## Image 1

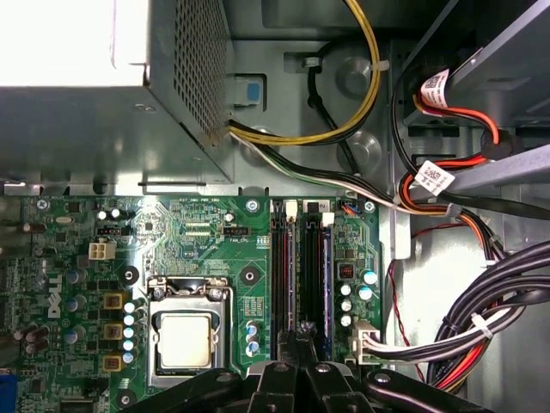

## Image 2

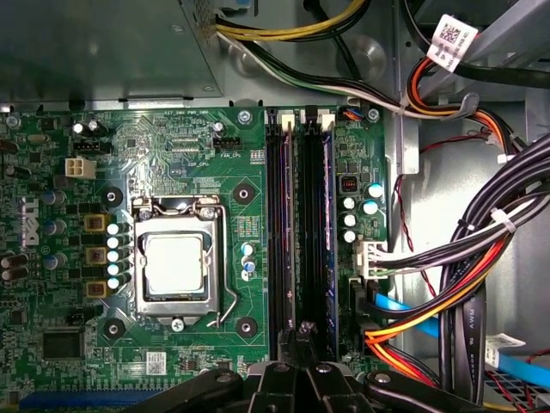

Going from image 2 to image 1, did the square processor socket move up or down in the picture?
down

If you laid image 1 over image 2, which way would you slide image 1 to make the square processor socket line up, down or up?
up

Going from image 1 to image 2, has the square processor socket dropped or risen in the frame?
risen

